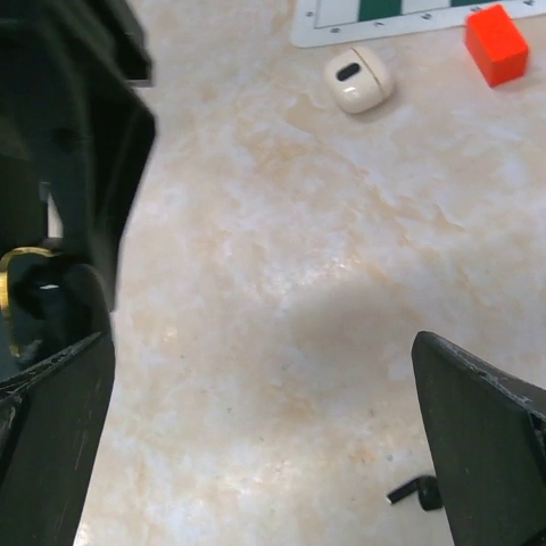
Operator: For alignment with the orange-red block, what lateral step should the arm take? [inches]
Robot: For the fingers to line up with the orange-red block, the hand should shift 6.1 inches right.
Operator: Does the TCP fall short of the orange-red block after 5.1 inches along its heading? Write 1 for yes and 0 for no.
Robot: 1
